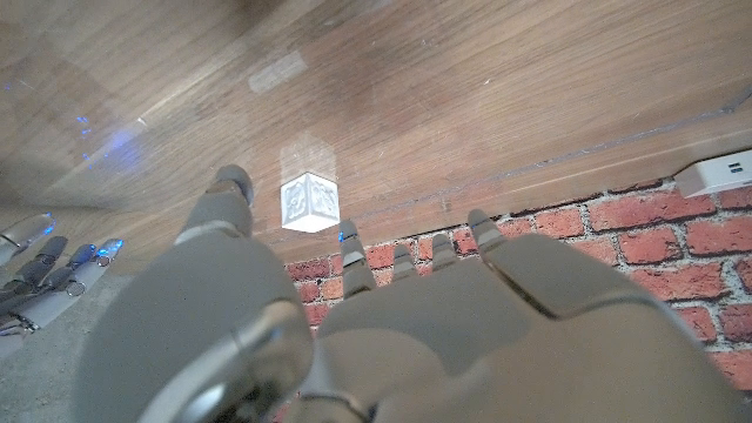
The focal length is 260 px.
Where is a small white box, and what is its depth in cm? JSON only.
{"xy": [309, 194], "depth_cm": 31.7}
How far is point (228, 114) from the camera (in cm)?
21.5
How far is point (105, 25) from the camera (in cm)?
14.5
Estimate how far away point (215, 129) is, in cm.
23.1
